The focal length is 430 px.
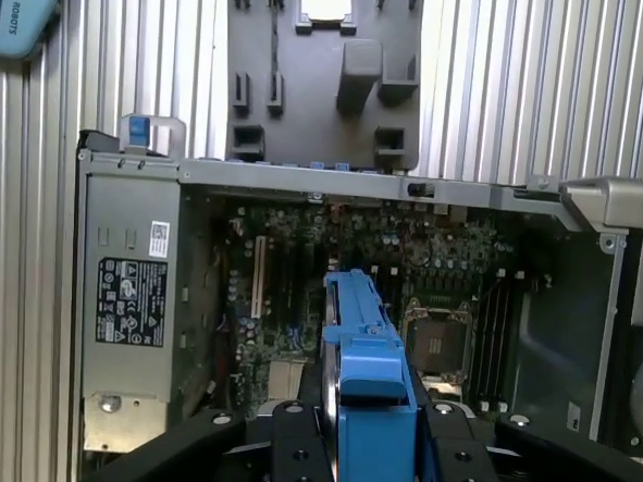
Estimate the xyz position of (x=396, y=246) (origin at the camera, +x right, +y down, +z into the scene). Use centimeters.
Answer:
(8.0, 0.6, 45.8)

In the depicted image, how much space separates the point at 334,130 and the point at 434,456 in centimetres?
40.6

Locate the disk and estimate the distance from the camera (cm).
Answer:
[365,391], 11.9 cm

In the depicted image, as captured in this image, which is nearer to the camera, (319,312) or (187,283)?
(187,283)

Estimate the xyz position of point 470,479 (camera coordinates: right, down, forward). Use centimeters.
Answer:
(3.0, 4.8, 8.4)

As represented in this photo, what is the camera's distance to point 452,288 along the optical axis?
1.524 ft

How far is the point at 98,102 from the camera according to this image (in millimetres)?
466

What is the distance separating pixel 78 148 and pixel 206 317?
181 mm

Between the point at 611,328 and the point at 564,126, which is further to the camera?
the point at 564,126

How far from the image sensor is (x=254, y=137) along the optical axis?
44.9 cm

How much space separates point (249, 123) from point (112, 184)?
0.188m

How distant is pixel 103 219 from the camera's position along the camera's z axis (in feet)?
1.019

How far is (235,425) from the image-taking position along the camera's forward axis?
4.11 inches

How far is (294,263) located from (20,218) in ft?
1.011

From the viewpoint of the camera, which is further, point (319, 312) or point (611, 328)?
point (319, 312)

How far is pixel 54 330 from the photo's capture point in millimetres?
485

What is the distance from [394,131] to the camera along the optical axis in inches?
17.17

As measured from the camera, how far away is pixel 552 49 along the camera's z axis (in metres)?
0.462
